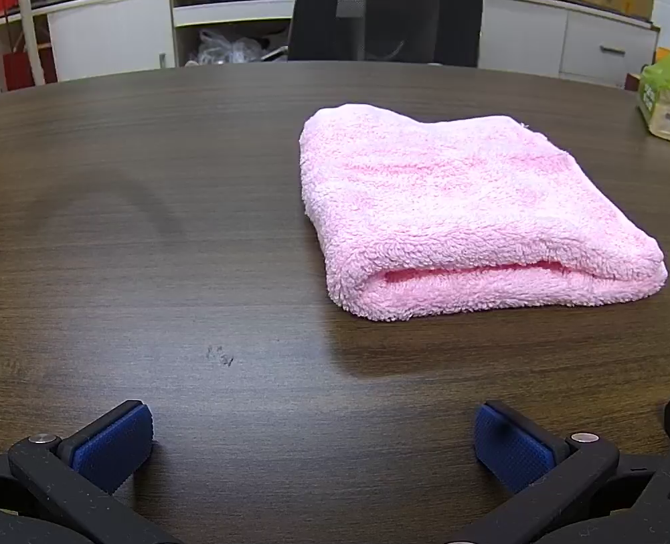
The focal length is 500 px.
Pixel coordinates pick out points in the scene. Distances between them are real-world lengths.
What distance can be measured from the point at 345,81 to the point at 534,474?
1.439 ft

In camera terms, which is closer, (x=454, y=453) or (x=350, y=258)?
(x=454, y=453)

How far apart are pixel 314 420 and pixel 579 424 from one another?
0.092 meters

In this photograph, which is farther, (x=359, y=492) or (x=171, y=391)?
(x=171, y=391)

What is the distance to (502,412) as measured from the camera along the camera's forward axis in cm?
12.7

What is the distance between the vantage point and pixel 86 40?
50.56 inches

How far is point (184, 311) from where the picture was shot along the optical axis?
19.5 centimetres

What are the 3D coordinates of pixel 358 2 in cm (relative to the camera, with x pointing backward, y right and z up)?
(-102.9, 5.8, 61.9)

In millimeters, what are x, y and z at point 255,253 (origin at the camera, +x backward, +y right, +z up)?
(-229, -37, 9)

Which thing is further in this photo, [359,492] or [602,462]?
[359,492]

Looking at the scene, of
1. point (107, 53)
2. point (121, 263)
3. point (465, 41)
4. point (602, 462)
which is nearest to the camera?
point (602, 462)

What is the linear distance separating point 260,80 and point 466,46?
685mm

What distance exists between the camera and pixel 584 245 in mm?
196

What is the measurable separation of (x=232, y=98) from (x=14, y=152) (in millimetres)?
198

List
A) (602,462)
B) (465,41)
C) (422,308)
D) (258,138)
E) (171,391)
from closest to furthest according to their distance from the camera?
(602,462) < (171,391) < (422,308) < (258,138) < (465,41)

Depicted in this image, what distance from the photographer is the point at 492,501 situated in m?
0.132

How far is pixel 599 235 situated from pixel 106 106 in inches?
16.74

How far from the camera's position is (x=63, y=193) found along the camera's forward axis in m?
0.280

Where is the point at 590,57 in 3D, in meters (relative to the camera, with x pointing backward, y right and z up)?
(-1.448, 0.879, 0.742)

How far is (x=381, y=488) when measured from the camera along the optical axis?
136mm

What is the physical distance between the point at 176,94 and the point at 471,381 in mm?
396

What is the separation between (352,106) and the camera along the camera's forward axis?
304 mm

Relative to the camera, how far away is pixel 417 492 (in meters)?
0.134
